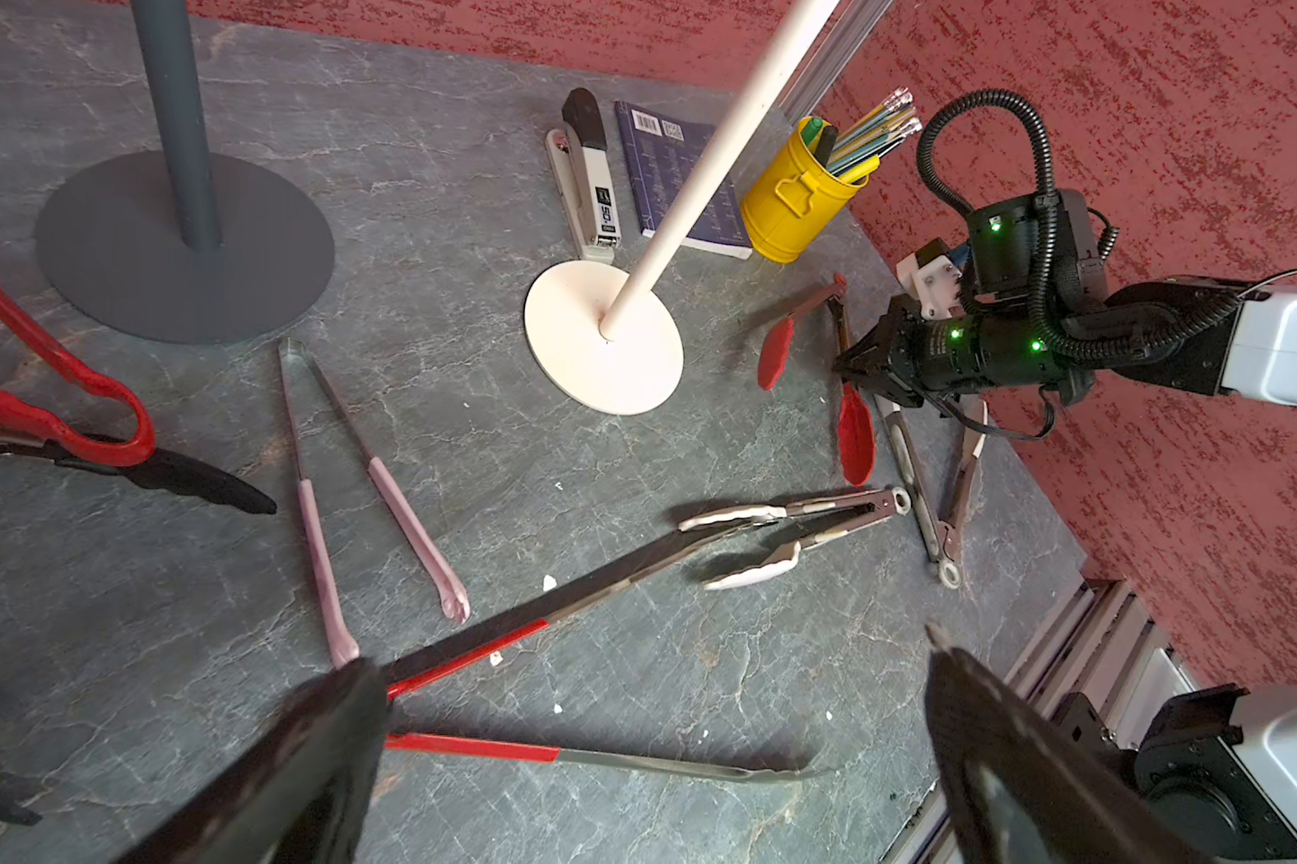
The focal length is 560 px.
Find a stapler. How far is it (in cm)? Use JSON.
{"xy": [578, 146], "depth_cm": 49.2}
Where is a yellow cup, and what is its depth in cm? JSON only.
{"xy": [797, 197], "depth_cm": 56.9}
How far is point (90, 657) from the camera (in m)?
0.235
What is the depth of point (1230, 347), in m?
0.304
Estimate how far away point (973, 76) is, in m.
0.688
